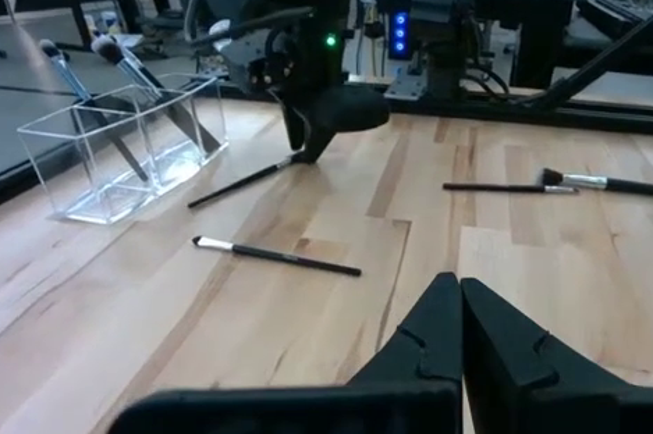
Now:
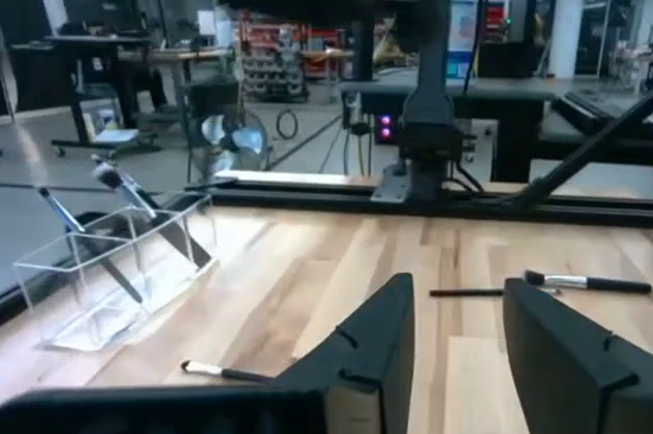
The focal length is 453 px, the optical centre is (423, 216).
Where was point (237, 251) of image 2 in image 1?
[246, 140]
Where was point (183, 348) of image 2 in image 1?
[194, 225]
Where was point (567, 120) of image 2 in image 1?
[596, 26]
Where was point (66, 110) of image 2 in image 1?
[67, 12]
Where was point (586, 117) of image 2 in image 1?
[617, 20]
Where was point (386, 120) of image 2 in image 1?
[401, 19]
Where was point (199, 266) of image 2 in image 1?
[208, 152]
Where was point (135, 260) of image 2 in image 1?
[145, 144]
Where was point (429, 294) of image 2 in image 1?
[442, 186]
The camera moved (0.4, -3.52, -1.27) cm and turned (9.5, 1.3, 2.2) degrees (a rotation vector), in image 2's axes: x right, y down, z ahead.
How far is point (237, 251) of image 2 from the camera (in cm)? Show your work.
In image 1: (246, 140)
Lens distortion: small
With the camera's turn undone = (246, 140) rotated by (-9.5, -1.3, -2.2) degrees = (235, 222)
Shift in y = 222 − 251 = -29 px
Pixels from centre = 222 − 216 = 6 px
Depth = (focal length × move down − pixels from centre × move ahead) ÷ shift = (453 × (-3.52) − 6 × (-1.27)) ÷ (-29) = (-1594.56 − (-7.62)) ÷ (-29) = -1586.94 ÷ (-29) = 54.7 cm
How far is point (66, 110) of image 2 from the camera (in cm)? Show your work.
In image 1: (67, 12)
Lens distortion: small
With the camera's turn undone = (67, 12) rotated by (-9.5, -1.3, -2.2) degrees = (65, 107)
Shift in y = 107 − 110 = -3 px, too small to triangulate
Depth ≈ 389.7 cm
